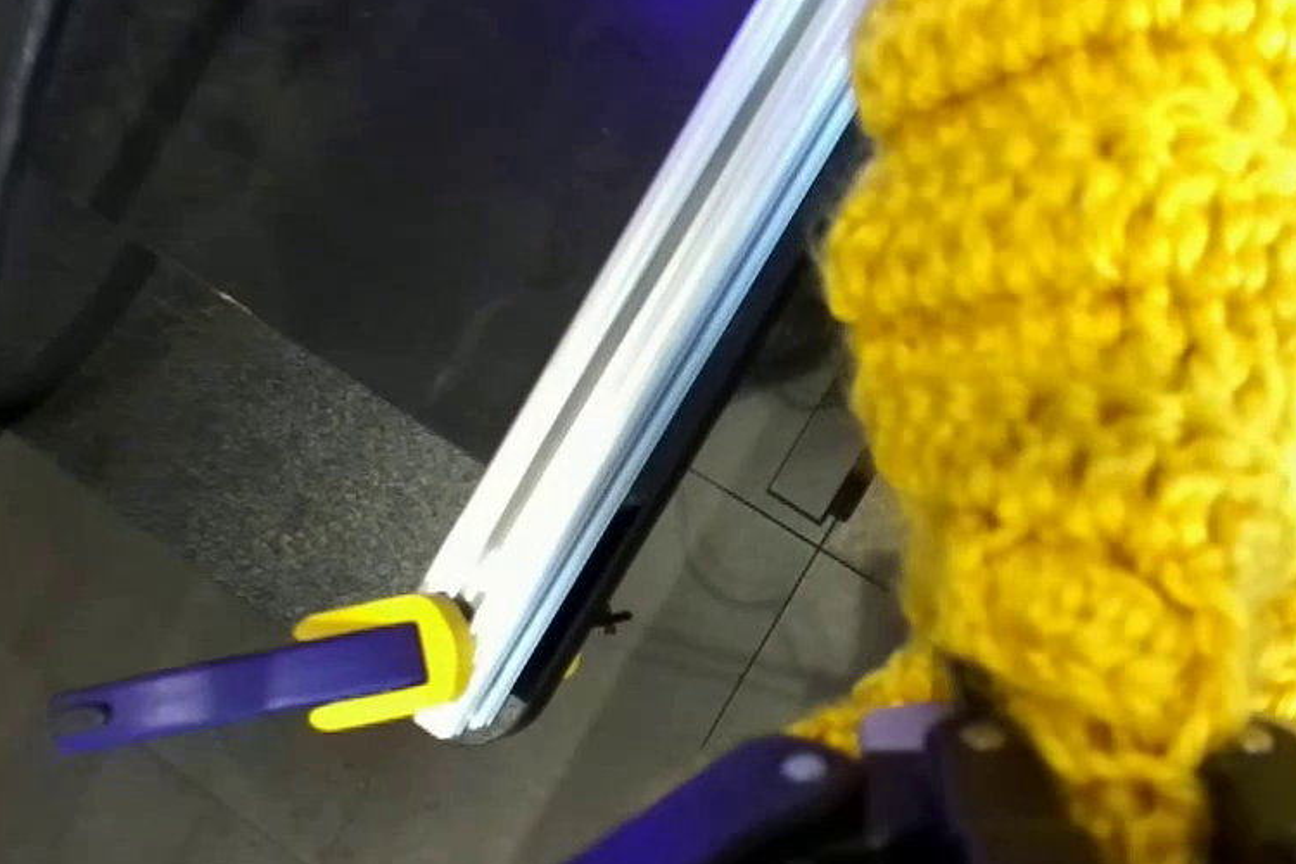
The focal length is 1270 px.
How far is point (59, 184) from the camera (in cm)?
35.1
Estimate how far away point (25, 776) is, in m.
1.519
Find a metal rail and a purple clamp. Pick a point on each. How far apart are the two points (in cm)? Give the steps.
Metal rail: at (655, 341), depth ≈ 29.6 cm
Purple clamp: at (251, 692), depth ≈ 28.0 cm
Difference across the image ≈ 11.8 cm
Depth difference = 29.6 - 28.0 = 1.6 cm
Distance = sqrt(difference across the image^2 + depth difference^2) = sqrt(11.8^2 + 1.6^2) = 11.9 cm
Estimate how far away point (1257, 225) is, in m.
0.128
